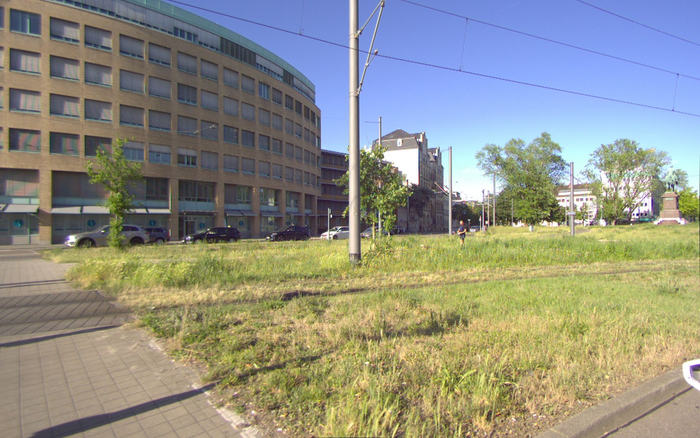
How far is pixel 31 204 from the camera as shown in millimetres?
33357

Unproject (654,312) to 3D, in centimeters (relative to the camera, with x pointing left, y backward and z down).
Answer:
(-436, -519, 127)

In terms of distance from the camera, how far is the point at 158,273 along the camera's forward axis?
821cm

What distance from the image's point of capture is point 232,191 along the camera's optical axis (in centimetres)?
4653

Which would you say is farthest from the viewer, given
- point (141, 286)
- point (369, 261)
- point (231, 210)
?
point (231, 210)

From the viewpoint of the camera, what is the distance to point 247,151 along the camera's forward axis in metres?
47.8

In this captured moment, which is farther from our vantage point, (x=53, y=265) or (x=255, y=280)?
(x=53, y=265)

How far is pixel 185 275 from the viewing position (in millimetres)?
8979

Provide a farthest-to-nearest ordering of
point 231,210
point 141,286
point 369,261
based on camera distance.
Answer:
1. point 231,210
2. point 369,261
3. point 141,286

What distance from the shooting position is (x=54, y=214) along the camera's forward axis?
114 feet

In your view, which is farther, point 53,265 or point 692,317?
point 53,265

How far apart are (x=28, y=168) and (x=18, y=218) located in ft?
14.7

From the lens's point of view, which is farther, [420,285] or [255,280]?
[255,280]

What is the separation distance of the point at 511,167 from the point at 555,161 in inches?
403

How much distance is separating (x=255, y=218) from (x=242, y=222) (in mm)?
1715

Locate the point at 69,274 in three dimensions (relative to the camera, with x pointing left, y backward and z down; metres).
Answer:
(7.19, -9.10, 1.28)

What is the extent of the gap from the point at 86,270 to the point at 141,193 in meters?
34.4

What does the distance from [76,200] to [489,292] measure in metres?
41.7

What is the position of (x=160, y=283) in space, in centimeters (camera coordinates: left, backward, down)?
(433, -807, 133)

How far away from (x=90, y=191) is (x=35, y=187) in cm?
420

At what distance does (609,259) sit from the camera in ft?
46.4

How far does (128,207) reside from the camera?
18.0m

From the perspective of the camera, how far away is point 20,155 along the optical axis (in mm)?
32928
